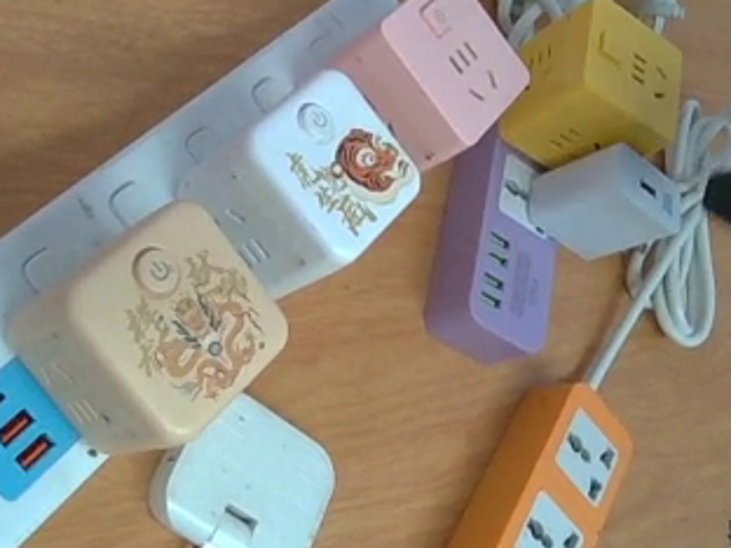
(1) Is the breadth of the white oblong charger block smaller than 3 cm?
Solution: No
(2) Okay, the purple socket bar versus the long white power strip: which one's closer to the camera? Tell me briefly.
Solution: The long white power strip is nearer the lens.
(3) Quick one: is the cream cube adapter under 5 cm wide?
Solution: No
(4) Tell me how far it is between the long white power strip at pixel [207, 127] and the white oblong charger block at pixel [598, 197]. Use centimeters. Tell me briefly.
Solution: Approximately 19 cm.
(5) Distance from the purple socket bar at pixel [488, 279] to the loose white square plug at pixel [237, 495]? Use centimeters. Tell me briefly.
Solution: Just about 16 cm.
